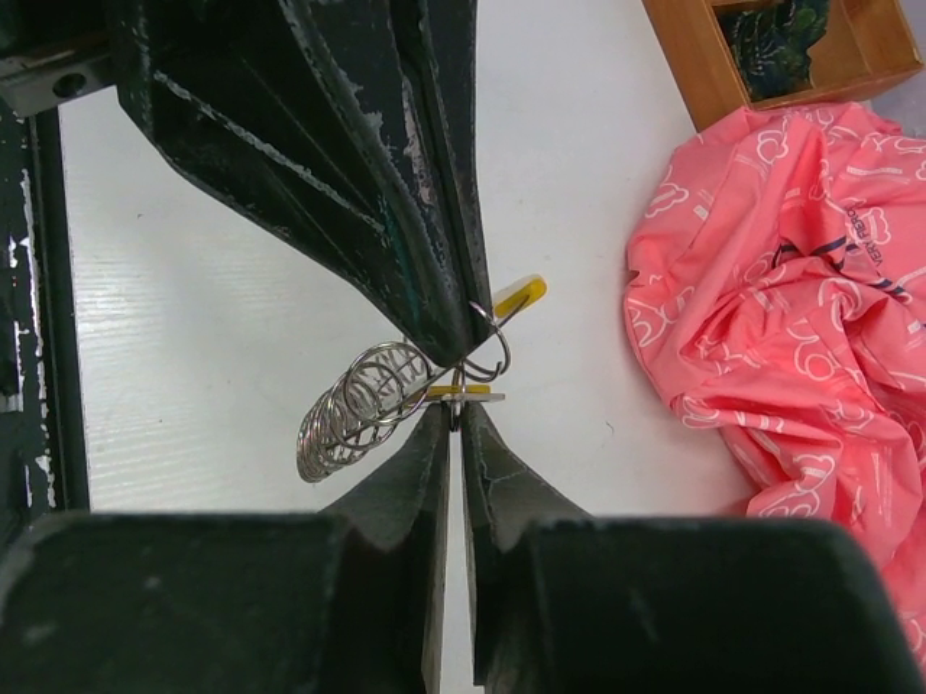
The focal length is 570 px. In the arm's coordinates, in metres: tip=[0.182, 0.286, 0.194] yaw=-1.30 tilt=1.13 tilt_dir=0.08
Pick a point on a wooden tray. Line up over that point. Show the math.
Wooden tray: at (709, 80)
Going straight down, the gripper lands at: (335, 440)
Gap right in the image ≈ 0.271 m
Gap up in the image ≈ 0.282 m
Image right, in the arm's axes = (cos(yaw), sin(yaw)) = (cos(-1.30), sin(-1.30)) = (0.267, -0.964)
Image up, in the arm's axes = (-sin(yaw), cos(yaw)) = (0.964, 0.267)
Move = gap right × image right + gap up × image up = 0.271 × (0.267, -0.964) + 0.282 × (0.964, 0.267) = (0.344, -0.186) m
Goal = tip + move = (0.182, 0.286) + (0.344, -0.186) = (0.526, 0.100) m
Length of the move = √(0.344² + (-0.186)²) = 0.391 m
Lined up before moving (within 0.02 m)? 0.391 ≥ 0.02, so no
